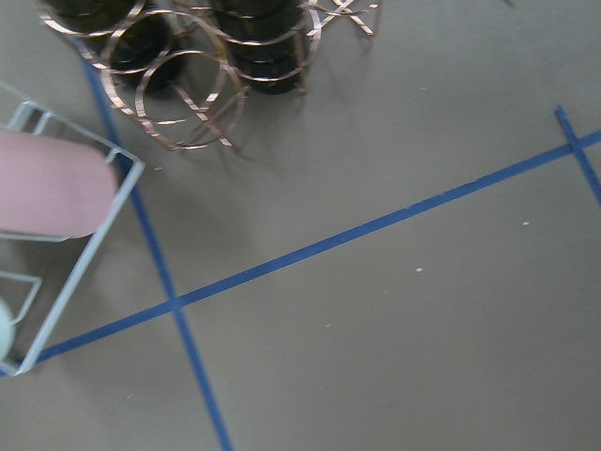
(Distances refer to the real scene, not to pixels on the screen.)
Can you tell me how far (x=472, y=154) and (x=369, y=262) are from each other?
0.456 feet

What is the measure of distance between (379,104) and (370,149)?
0.045 metres

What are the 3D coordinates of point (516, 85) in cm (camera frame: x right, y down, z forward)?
(20.3, -13.5, 41.1)

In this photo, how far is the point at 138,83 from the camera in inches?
16.07

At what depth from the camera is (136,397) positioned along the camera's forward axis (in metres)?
0.394

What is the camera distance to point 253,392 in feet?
1.279

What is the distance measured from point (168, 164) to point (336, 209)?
0.544 feet

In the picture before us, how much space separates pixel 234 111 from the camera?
42.0 cm

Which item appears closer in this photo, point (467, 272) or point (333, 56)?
point (467, 272)

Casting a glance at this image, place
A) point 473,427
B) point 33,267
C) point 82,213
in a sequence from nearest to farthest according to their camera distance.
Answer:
point 82,213
point 473,427
point 33,267

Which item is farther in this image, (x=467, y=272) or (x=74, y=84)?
(x=74, y=84)

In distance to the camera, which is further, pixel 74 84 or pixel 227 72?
pixel 74 84

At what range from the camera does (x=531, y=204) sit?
1.301 feet

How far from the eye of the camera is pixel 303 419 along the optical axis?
385 mm

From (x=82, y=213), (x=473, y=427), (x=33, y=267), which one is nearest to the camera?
(x=82, y=213)

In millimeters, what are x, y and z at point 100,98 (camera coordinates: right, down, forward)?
(-198, -129, 432)

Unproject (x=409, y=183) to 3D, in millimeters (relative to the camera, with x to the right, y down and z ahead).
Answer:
(101, -41, 405)

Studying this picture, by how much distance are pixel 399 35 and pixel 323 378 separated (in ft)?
1.085

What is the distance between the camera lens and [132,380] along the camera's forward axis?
1.299 ft

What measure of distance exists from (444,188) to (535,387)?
19.0 centimetres

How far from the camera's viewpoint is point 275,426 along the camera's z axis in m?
0.385

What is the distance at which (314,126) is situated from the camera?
1.365 feet

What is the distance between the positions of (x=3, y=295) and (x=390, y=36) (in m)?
0.444
